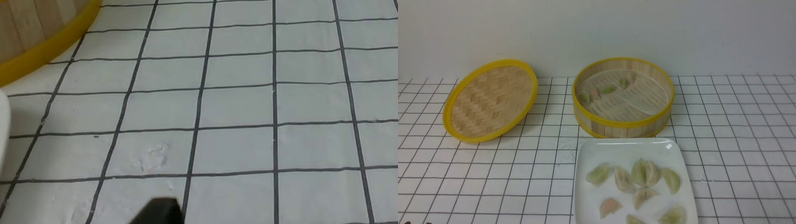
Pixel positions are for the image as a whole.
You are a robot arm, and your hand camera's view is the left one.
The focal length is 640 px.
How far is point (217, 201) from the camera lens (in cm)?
32.0

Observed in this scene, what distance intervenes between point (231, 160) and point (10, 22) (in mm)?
168

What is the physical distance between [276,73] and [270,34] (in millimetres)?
48

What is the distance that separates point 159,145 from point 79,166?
43mm

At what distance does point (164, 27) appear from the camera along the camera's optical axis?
46.0 centimetres

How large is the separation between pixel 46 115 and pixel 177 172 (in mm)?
97

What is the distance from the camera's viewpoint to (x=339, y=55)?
0.411 metres

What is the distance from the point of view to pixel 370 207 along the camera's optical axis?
306mm

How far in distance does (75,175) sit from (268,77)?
0.435 ft

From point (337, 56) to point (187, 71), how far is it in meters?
0.099

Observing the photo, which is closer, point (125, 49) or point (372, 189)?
point (372, 189)

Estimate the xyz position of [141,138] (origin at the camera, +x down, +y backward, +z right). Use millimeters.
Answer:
(15, -363, -32)

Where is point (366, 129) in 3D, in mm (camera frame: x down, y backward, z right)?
(10, -350, 93)

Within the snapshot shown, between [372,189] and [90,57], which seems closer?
[372,189]

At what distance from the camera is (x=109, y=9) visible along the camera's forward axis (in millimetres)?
490

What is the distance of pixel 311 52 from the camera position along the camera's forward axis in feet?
1.368

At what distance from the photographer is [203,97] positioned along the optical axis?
38.8 cm

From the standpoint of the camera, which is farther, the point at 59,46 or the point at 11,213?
the point at 59,46

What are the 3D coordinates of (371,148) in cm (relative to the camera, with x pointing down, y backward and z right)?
(2.0, -33.8, 9.3)

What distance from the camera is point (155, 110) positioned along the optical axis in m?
0.383

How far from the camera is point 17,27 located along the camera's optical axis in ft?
1.349
